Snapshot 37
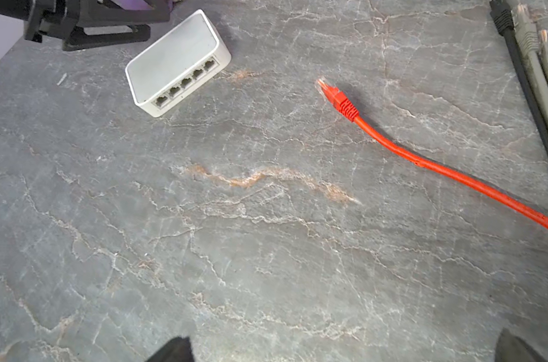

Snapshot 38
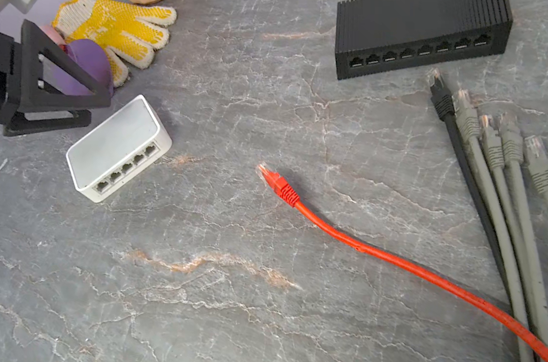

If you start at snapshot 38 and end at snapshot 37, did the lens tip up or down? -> down
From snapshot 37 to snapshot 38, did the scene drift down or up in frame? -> down
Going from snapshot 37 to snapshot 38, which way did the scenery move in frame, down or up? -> down
